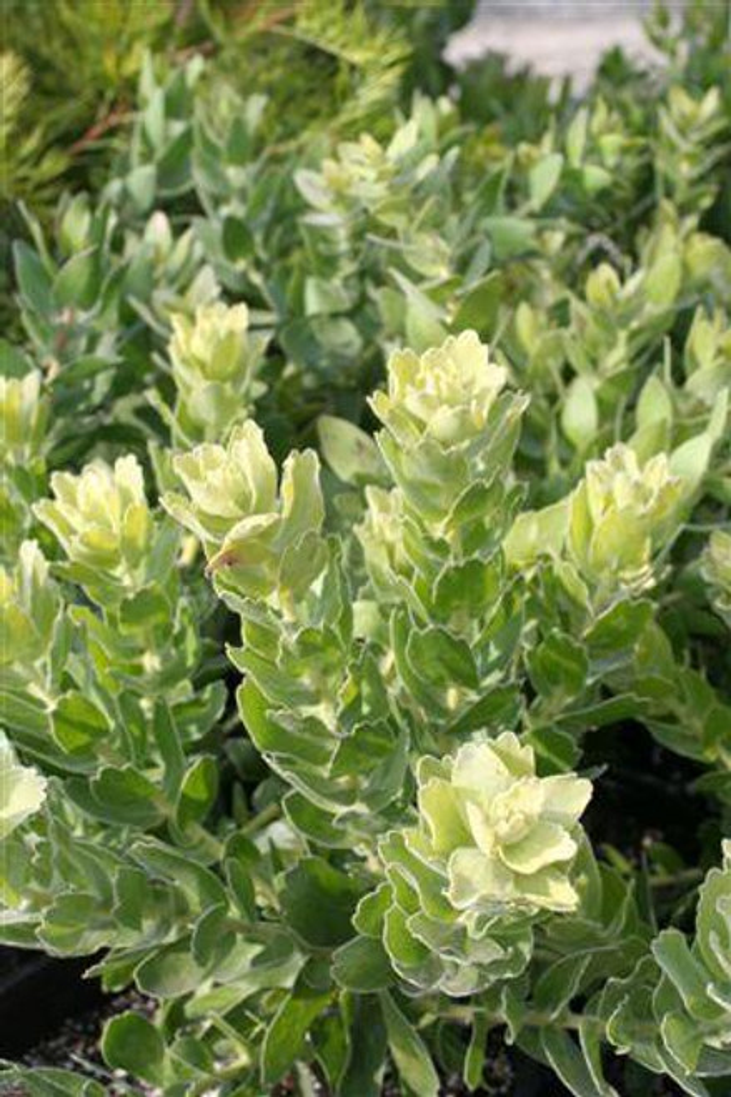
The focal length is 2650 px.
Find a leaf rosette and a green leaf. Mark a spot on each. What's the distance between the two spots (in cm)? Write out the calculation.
Leaf rosette: pixel (480, 866), depth: about 83.1 cm
Green leaf: pixel (290, 1029), depth: about 97.7 cm
Difference across the image: about 10.0 cm
Depth difference = 97.7 - 83.1 = 14.6 cm
Straight-line distance = sqrt(difference across the image^2 + depth difference^2) = sqrt(10.0^2 + 14.6^2) = 17.7 cm
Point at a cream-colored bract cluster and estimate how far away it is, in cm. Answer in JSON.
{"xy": [502, 828], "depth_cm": 82.2}
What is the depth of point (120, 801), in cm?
98.5
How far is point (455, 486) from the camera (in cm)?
90.5
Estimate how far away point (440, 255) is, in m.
1.173
